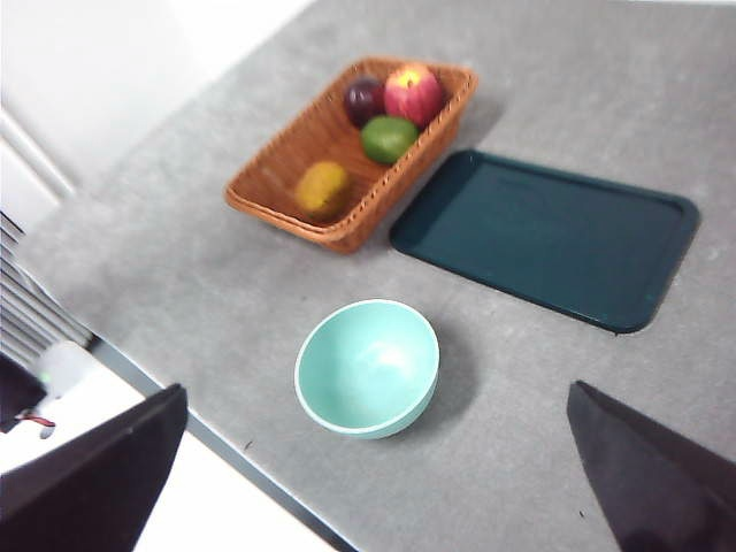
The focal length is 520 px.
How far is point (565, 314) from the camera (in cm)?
45.7
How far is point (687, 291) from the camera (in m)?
0.44
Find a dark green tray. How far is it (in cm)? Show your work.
Position in the image: (546, 236)
Opposite edges: (425, 184), (674, 274)
Size in the image = √((674 - 425)² + (274 - 184)²) = 265 px
Actual size ≈ 27.2 cm
Distance from the camera = focal length · actual size / size in the image = 520 · 27.2 / 265 = 53.4 cm
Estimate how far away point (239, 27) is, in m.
1.35
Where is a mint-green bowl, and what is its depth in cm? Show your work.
Position in the image: (368, 368)
Opposite edges: (300, 349), (436, 386)
Size in the image = √((436 - 300)² + (386 - 349)²) = 141 px
Actual size ≈ 11.8 cm
Distance from the camera = focal length · actual size / size in the image = 520 · 11.8 / 141 = 43.5 cm
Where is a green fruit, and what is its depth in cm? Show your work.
Position in the image: (390, 138)
Opposite edges: (368, 156), (404, 119)
Size in the image = √((404 - 368)² + (156 - 119)²) = 52 px
Actual size ≈ 6.0 cm
Distance from the camera = focal length · actual size / size in the image = 520 · 6.0 / 52 = 60.0 cm
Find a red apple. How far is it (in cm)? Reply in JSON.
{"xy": [414, 93], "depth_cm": 59.9}
